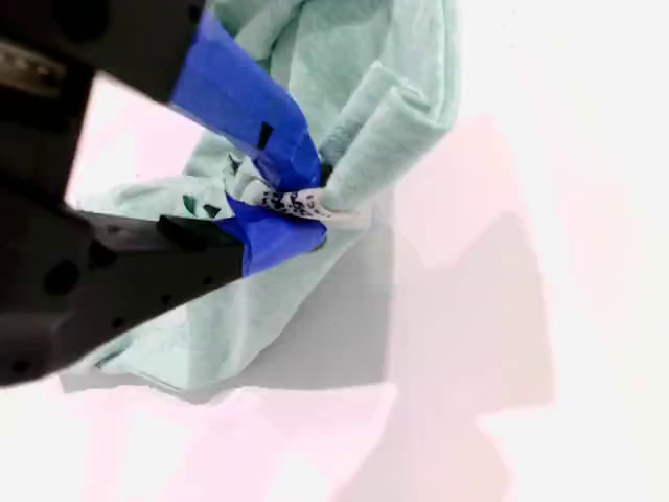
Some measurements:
The depth of the spot at pixel (633, 107) is 16.8 centimeters.
The camera depth at the spot at pixel (442, 442) is 16.9 centimeters.
From where the picture was taken, the spot at pixel (551, 466) is about 15.1 centimeters away.
Of the spot at pixel (161, 481) and the spot at pixel (587, 449), the one nearer the lens is the spot at pixel (587, 449).
The straight-line distance between the spot at pixel (442, 442) and the spot at pixel (457, 300) is 6.0 centimeters.
The spot at pixel (487, 322) sits 17.4 centimeters from the camera.
The range from the camera to the spot at pixel (457, 300) is 18.2 centimeters.
